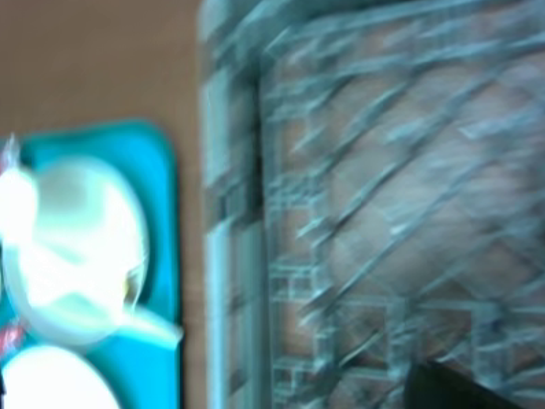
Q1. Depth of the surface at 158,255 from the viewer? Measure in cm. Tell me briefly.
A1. The estimated depth of the surface at 158,255 from the camera is 39.7cm.

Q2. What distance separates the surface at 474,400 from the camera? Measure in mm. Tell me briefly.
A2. The depth of the surface at 474,400 is 78mm.

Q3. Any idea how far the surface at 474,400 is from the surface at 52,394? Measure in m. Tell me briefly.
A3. The distance separating the surface at 474,400 and the surface at 52,394 is roughly 0.464m.

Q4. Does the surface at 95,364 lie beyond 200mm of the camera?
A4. Yes.

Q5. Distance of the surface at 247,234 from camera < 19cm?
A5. No.

